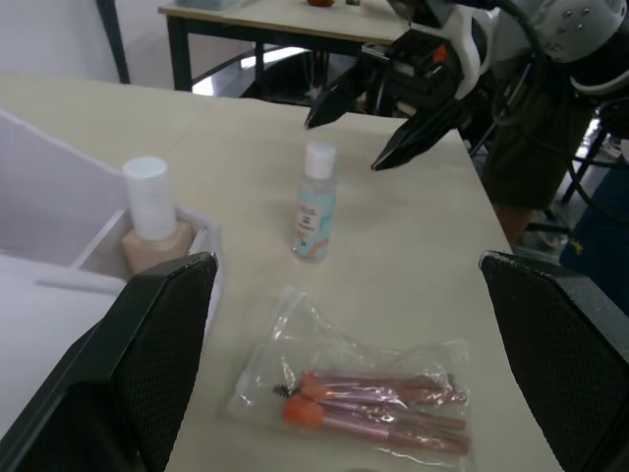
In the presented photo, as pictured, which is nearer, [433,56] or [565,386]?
[565,386]

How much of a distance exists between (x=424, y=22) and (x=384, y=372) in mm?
246

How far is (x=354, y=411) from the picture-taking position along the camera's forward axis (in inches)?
8.93

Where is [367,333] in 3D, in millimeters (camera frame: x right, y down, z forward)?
(40, 73, 282)

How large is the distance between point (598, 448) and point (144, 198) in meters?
0.214

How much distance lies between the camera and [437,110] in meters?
0.285

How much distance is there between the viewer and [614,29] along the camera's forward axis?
280 millimetres

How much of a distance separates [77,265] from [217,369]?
10.5 centimetres

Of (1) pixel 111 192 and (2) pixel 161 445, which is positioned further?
(1) pixel 111 192

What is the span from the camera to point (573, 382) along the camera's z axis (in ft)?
0.217

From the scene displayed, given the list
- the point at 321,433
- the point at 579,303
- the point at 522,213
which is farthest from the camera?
the point at 522,213

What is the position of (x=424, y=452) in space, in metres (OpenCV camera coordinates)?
(0.063, 0.124, 0.215)

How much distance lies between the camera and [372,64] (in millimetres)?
305

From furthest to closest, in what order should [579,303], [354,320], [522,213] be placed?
[522,213], [354,320], [579,303]

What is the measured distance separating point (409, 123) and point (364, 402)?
196 millimetres

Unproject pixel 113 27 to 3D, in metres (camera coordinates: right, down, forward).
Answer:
(-0.566, -0.586, 1.093)

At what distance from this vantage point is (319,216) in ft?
1.023

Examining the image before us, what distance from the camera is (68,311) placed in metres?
0.131

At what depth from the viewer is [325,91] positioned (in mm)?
314

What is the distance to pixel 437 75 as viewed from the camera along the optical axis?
0.275 meters

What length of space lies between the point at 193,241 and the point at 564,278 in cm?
22.6

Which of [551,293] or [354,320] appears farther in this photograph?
[354,320]

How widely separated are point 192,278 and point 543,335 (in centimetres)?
7.2
